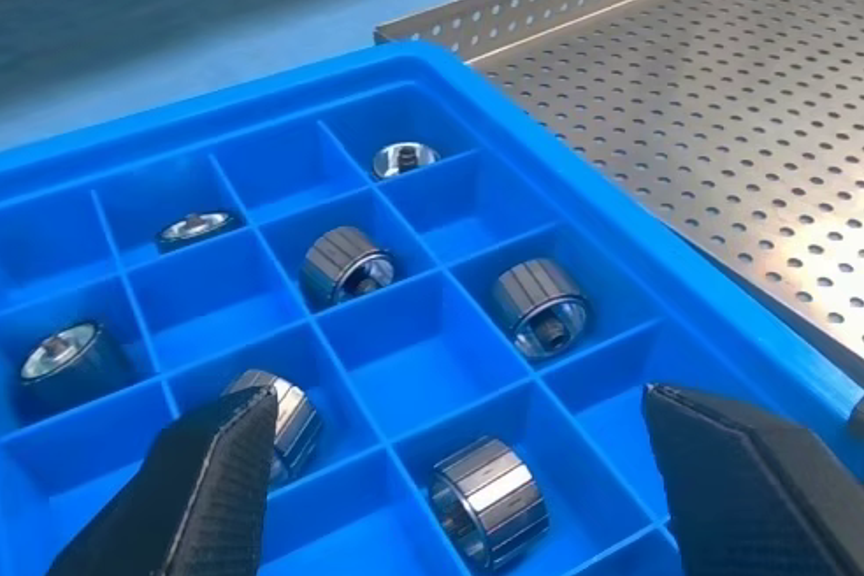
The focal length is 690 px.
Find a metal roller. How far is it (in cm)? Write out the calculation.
Position in the image: (489, 506)
Edge pixels: (456, 453), (521, 551)
Apparent span = √((521 − 456)² + (551 − 453)²) = 118 px
Real span ≈ 3.3 cm
Depth = focal length × real span / apparent span = 690 × 3.3 / 118 = 19.3 cm
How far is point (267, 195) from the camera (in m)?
0.311
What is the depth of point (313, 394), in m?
0.250
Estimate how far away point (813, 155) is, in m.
0.357
